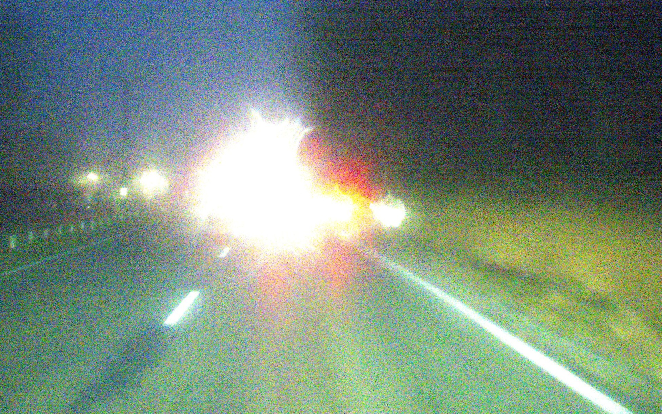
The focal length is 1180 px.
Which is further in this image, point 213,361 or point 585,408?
point 213,361

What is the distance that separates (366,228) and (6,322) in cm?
1664

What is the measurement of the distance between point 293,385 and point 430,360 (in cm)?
172

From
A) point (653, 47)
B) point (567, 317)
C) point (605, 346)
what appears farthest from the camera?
point (653, 47)

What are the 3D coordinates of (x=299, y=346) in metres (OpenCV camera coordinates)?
(-0.30, 1.44, 11.89)

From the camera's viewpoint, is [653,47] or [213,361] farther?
[653,47]

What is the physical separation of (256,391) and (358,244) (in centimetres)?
2052

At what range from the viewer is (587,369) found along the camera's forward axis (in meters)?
10.1

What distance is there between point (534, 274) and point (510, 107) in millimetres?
17339

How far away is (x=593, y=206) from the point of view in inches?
908

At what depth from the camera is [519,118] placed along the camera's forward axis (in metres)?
36.2

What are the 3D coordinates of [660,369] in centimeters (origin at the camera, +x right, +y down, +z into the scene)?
(251, 125, 894)

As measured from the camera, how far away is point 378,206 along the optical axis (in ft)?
116

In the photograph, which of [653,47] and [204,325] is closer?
[204,325]

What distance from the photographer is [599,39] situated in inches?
1031

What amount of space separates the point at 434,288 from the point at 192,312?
4608mm

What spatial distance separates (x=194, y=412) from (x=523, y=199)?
77.8 feet

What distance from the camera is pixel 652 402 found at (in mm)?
8529

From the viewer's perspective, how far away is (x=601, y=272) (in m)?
16.7

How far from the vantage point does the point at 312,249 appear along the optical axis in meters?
29.9

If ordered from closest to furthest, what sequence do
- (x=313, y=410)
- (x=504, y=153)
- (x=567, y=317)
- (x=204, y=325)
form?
(x=313, y=410) < (x=567, y=317) < (x=204, y=325) < (x=504, y=153)

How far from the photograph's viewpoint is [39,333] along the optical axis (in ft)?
42.2

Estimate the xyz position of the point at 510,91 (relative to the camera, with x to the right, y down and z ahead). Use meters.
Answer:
(5.55, -3.39, 36.16)
